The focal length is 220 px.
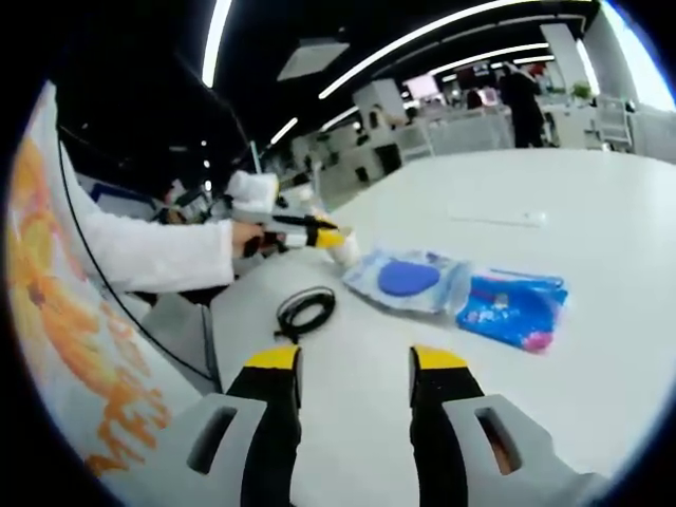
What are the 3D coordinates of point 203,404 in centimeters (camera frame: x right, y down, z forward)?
(-4.6, 4.9, 4.6)

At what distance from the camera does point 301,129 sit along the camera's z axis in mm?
4317

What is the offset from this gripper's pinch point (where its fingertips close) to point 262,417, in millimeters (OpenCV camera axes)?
(-37, -6, -80)

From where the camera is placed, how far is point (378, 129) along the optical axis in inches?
122.92

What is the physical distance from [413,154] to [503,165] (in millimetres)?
2297

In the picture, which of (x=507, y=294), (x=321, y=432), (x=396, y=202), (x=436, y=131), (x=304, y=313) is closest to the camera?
(x=321, y=432)

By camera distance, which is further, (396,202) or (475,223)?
(396,202)

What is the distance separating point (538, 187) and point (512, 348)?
1.422 feet

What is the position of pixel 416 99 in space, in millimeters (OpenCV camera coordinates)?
(1089, -2421, 2952)

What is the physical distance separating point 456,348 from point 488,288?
81 millimetres

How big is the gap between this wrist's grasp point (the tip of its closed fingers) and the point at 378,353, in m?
0.152

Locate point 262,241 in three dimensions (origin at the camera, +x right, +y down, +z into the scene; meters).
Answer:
(-0.143, -0.011, 0.347)

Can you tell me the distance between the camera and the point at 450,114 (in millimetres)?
2858

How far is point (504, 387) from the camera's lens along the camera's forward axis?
0.145 metres

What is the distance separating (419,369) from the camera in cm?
8.4

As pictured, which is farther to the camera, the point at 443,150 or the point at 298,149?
the point at 298,149

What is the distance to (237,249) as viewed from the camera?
1.078 ft

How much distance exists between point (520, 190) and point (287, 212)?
1.732 feet

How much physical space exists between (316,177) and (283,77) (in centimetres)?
244.4

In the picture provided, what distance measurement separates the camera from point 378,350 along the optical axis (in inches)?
10.28

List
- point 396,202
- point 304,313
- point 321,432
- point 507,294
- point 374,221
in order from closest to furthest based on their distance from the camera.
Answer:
point 321,432 → point 507,294 → point 304,313 → point 374,221 → point 396,202

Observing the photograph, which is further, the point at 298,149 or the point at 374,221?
the point at 298,149

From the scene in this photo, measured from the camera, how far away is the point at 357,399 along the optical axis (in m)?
0.209

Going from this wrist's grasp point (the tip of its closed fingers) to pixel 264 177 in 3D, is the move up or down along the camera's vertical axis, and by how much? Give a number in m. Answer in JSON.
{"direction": "up", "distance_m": 0.159}

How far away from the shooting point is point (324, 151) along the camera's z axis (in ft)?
14.535

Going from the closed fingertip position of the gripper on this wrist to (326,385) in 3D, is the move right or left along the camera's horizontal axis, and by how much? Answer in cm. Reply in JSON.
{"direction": "left", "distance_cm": 4.0}

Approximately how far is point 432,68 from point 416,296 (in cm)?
427.1
